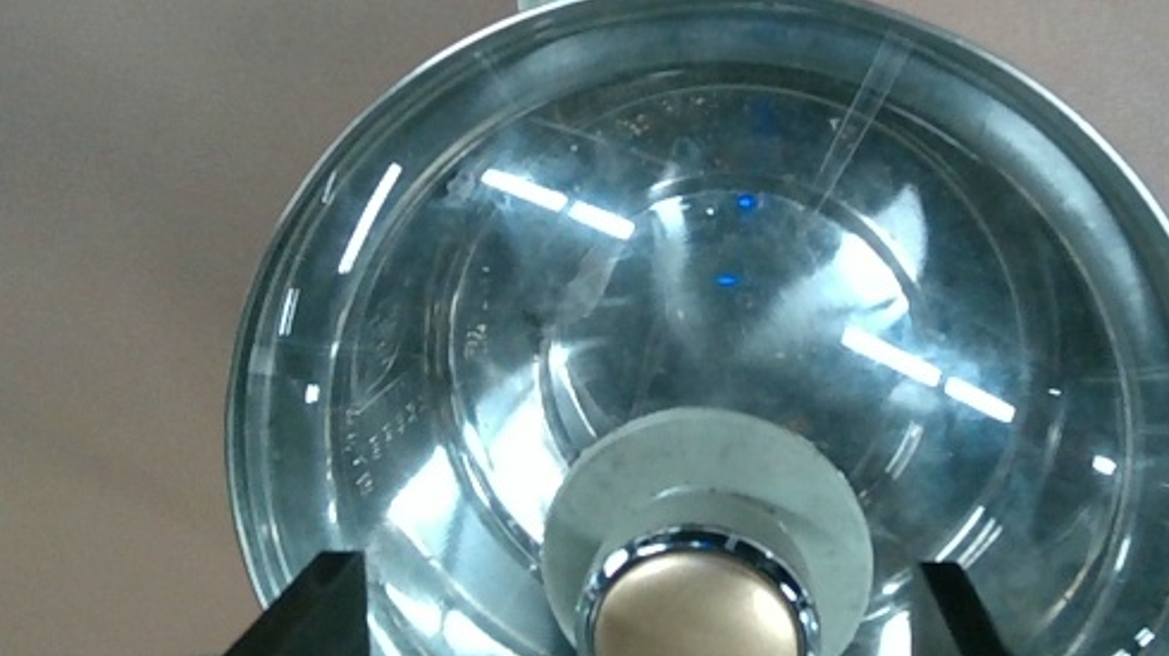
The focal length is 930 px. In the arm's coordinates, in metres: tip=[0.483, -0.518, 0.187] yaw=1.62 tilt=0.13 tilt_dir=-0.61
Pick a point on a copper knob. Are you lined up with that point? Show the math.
Copper knob: at (697, 626)
Where the gripper would land: (641, 607)
Error right in the picture: about 0.010 m
Error up in the picture: about 0.001 m
Picture right, in the arm's axes = (cos(yaw), sin(yaw)) = (cos(1.62), sin(1.62)) = (-0.049, 0.999)
Picture up, in the arm's axes = (-sin(yaw), cos(yaw)) = (-0.999, -0.049)
Move = error right * picture right + error up * picture up = 0.010 * (-0.049, 0.999) + 0.001 * (-0.999, -0.049) = (-0.001, 0.010) m
Target = tip + move = (0.483, -0.518) + (-0.001, 0.010) = (0.482, -0.508) m
Length of the move = sqrt((-0.001)^2 + 0.010^2) = 0.010 m
Lined up (within 0.02 m)? 0.010 < 0.02, so yes
